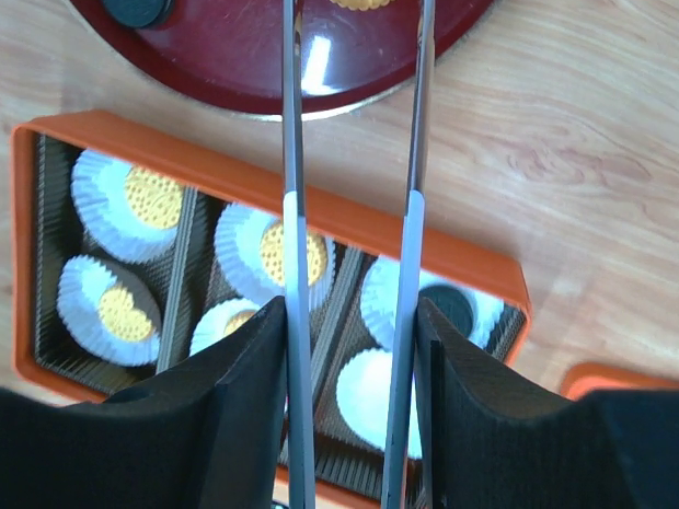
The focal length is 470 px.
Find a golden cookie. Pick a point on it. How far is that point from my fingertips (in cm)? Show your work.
Where the fingertips would meet: at (353, 305), depth ≈ 14.9 cm
Golden cookie: at (126, 322), depth ≈ 36.1 cm
Ahead = object depth - fingertip depth = 36.1 - 14.9 = 21.2 cm
Right of the fingertips ≈ -18.4 cm
Down from the fingertips ≈ 4.1 cm
Total distance = sqrt(ahead^2 + right^2 + down^2) = sqrt(21.2^2 + (-18.4)^2 + 4.1^2) = 28.4 cm
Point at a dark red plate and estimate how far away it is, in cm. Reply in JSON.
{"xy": [210, 54], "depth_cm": 29.0}
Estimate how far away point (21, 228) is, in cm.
30.0
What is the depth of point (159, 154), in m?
0.277
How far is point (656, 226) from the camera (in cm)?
28.4
